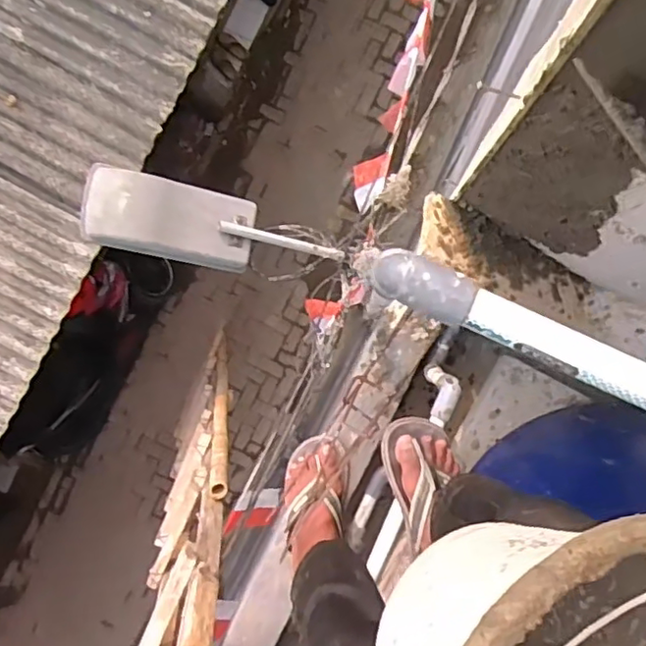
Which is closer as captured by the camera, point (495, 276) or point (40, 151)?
point (495, 276)

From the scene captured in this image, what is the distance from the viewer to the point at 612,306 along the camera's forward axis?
1.07 metres

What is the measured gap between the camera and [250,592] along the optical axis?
1165mm

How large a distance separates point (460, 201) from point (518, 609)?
2.600 ft

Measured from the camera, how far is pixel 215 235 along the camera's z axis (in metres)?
1.14

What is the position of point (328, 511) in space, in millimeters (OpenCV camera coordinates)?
(10, 332, 1089)

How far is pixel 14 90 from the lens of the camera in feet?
6.32

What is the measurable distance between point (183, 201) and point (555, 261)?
65.2cm

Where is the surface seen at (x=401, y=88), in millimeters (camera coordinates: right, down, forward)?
(205, -616, 1624)

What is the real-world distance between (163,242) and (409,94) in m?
0.76

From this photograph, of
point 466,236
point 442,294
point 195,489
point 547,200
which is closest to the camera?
point 442,294

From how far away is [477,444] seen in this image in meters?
1.26

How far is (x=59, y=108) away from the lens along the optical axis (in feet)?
6.31

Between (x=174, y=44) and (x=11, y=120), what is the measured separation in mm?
562

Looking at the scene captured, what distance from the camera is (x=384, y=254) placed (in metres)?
0.40

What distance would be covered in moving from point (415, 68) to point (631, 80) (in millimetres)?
1219

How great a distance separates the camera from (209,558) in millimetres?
1477

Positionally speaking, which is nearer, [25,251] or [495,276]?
[495,276]

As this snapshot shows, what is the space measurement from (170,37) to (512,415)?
154.8 cm

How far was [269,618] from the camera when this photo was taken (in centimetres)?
114.8

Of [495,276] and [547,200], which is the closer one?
[547,200]

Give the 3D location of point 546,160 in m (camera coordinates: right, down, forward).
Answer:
(0.230, -0.168, 0.637)

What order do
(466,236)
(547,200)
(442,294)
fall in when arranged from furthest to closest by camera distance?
(466,236), (547,200), (442,294)
